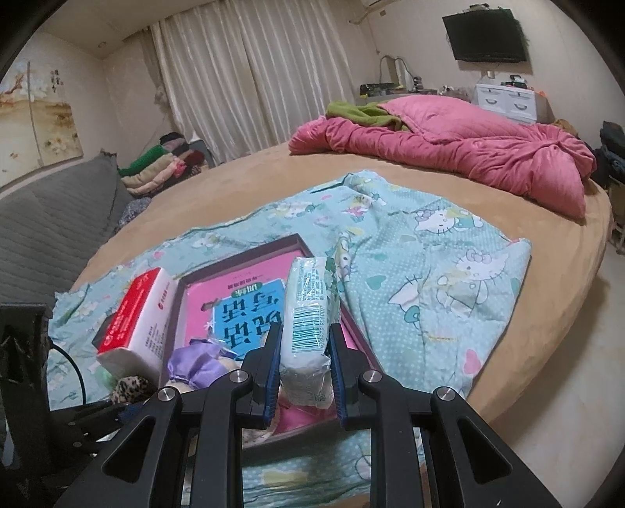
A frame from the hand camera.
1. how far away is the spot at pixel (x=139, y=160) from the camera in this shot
~1.510m
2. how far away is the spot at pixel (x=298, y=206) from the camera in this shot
~0.577m
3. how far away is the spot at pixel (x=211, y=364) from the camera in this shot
~0.178m
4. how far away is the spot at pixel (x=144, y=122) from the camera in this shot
~1.918m
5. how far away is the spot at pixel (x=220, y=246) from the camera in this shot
~0.525m
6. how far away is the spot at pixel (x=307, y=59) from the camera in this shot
~2.143m
